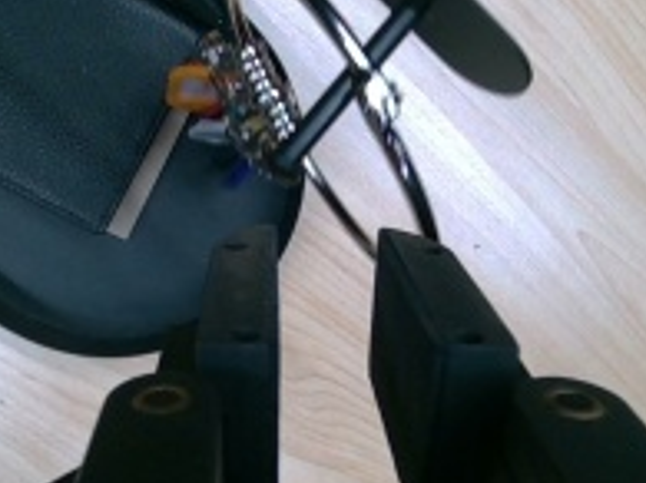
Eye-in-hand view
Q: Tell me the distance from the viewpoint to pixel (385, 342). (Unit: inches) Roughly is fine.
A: 4 in.
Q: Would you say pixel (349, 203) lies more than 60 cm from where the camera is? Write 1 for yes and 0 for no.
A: 0
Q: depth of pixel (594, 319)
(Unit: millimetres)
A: 356 mm.
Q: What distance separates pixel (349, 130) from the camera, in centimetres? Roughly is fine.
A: 32 cm.
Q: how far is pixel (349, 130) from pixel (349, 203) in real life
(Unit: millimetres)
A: 32 mm.
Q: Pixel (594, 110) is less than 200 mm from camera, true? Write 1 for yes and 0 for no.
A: 0
